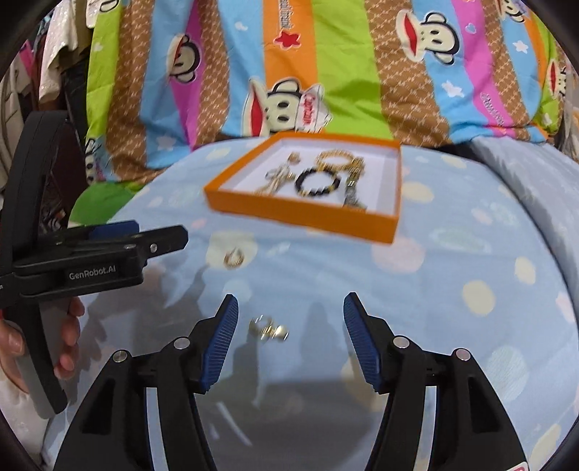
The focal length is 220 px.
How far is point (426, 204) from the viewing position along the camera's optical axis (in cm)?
21.9

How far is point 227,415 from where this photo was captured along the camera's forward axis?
103 mm

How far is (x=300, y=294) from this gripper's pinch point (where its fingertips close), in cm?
3.4

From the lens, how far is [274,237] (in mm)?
209

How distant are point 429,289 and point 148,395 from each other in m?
0.226

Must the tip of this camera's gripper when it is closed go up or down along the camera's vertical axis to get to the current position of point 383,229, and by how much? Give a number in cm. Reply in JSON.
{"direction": "up", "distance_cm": 4.9}

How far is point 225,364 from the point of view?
0.129 meters

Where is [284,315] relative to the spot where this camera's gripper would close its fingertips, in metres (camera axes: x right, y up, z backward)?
(-0.006, -0.013, -0.023)

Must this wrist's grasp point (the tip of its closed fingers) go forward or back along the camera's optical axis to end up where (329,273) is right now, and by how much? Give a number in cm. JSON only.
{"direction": "forward", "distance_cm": 4.3}

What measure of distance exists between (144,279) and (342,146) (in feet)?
1.101

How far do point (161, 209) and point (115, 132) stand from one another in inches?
17.51

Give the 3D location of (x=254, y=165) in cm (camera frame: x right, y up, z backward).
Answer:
(-5.5, 11.8, -31.7)

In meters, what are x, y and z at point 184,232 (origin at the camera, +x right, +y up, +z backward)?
(-0.080, 0.009, -0.153)

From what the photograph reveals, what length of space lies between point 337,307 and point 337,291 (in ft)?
0.042

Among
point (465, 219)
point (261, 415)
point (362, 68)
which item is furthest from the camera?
point (362, 68)

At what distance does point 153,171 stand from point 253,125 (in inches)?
12.93

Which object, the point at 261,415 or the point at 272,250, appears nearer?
the point at 261,415

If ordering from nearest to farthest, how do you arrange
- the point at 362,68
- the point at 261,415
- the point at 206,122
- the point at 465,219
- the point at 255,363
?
the point at 261,415
the point at 255,363
the point at 465,219
the point at 362,68
the point at 206,122

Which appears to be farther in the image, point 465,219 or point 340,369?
point 465,219

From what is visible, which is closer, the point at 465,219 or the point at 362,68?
the point at 465,219

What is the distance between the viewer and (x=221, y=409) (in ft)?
0.346

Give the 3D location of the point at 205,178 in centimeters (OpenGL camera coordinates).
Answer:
(-13.7, 10.4, -32.9)

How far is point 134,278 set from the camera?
0.294 feet

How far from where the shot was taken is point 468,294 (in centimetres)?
13.4

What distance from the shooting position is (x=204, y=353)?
0.226ft

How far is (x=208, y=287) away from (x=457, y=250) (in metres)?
0.228

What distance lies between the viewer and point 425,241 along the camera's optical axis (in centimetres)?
18.2
